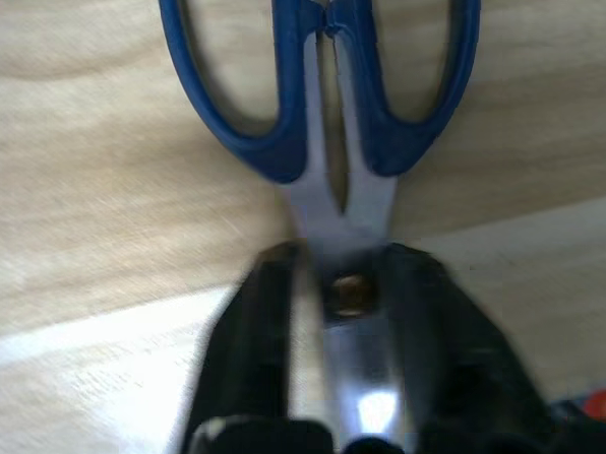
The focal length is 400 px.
1. How far does the camera sit from the scissors @ x=328, y=129, in centimeters? Roughly is fine. Answer in JSON.
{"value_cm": 10}
2. Find the distance between the point at x=211, y=116 and the camera. I need it in centimeters. Roughly is fine. Answer in JSON.
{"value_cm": 10}
3. Length of the straight line joining the point at x=211, y=116 and the scissors @ x=328, y=129, in centimeters? Roughly is fine. Answer in JSON.
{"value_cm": 3}
